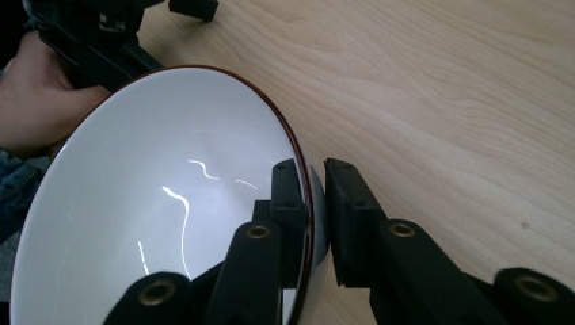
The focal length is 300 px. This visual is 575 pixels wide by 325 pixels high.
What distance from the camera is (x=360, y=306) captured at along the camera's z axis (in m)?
0.189

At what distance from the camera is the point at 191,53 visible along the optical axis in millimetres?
284

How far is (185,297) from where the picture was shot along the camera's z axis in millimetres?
55

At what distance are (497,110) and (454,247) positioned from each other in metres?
0.103

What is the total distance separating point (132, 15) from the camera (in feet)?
0.678

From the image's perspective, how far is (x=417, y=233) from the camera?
69 mm

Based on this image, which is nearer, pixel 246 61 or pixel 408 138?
pixel 408 138

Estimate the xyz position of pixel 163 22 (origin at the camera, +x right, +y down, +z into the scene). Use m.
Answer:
(-0.128, -0.145, 0.303)

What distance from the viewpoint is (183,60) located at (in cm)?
28.3

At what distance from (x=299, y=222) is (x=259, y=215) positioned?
0.012 metres

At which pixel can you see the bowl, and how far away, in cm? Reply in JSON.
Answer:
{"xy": [155, 203], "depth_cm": 18.3}

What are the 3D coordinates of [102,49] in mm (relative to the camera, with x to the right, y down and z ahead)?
(-121, -74, 191)

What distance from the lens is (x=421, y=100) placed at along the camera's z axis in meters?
0.223

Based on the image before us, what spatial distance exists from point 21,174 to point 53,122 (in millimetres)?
57

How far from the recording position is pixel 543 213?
18.5 cm

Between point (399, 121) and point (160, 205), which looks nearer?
point (160, 205)

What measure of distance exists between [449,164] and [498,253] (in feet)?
0.207
